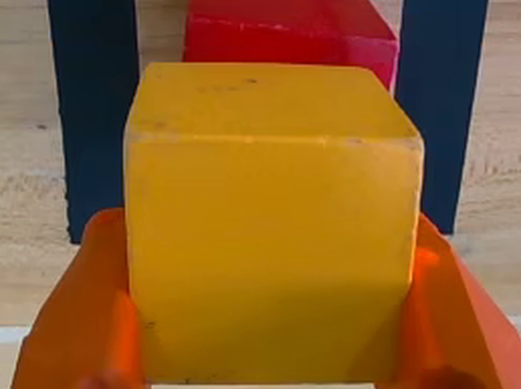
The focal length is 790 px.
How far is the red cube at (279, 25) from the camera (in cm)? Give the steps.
Actual size ≈ 3.9 cm
Edges: (188, 13), (396, 42)
Apparent size = sqrt((396 - 188)^2 + (42 - 13)^2) = 210 px
Depth = focal length * actual size / apparent size = 790 * 3.9 / 210 = 14.7 cm
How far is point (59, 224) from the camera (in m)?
0.208
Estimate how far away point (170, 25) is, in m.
0.185
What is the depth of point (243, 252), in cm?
11.7
